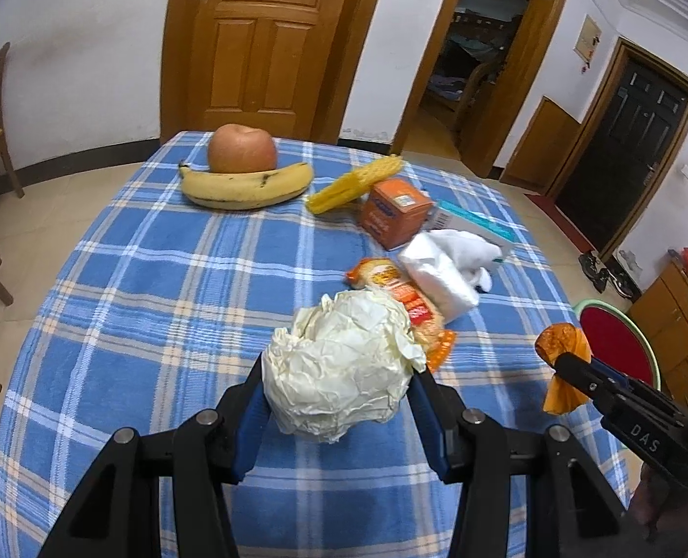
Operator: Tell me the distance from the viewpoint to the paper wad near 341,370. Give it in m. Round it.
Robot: 0.09 m
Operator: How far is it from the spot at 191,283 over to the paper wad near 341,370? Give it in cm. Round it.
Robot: 16 cm
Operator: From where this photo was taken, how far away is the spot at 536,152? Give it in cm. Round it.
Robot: 205 cm
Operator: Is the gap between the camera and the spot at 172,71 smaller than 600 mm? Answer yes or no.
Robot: no
